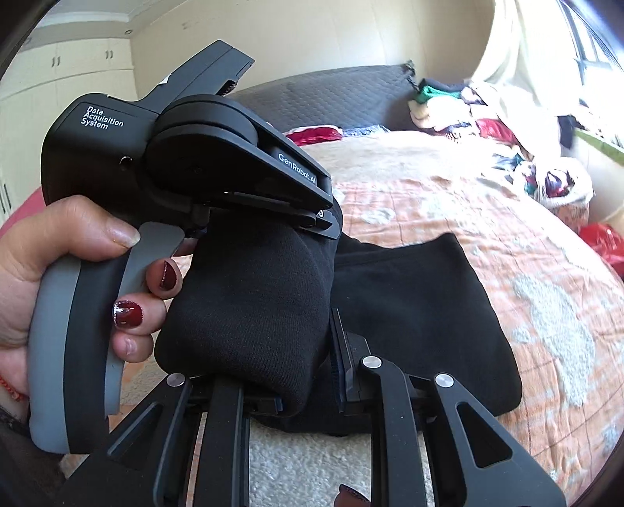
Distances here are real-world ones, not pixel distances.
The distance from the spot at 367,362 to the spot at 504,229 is 37.7 cm.
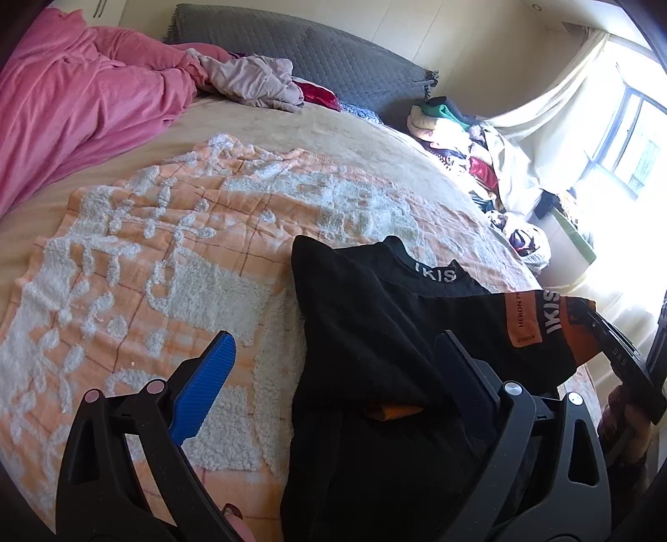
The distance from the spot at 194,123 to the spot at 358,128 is 84.3 cm.
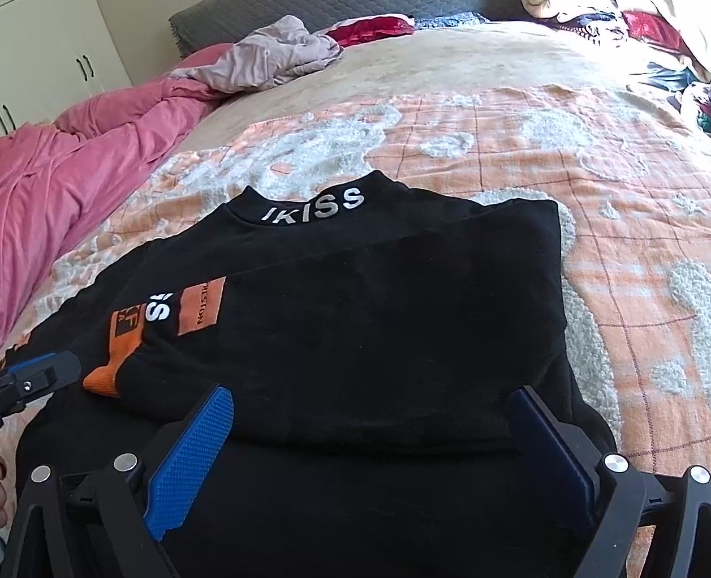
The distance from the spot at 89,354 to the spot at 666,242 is 48.0 cm.
